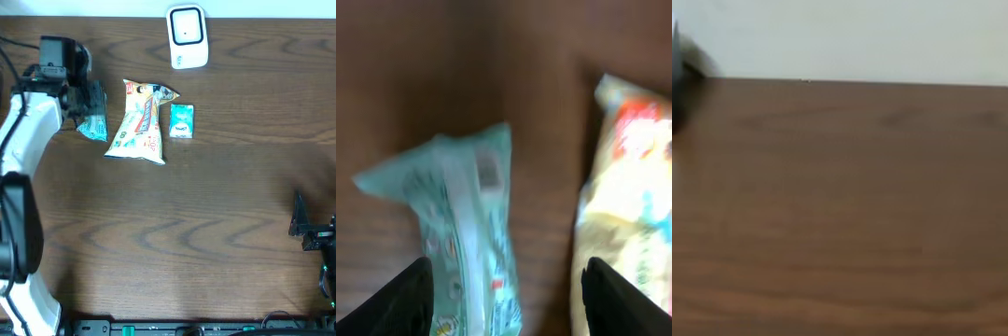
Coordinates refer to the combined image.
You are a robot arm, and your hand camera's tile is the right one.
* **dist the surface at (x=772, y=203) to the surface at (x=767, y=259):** 6.3 cm
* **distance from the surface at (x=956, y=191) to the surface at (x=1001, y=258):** 7.9 cm
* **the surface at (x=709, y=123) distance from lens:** 52.9 cm
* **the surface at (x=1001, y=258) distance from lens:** 36.2 cm
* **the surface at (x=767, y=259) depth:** 36.5 cm
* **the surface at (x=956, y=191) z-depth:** 42.9 cm
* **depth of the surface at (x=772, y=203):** 41.9 cm
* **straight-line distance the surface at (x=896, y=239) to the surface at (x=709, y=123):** 23.4 cm
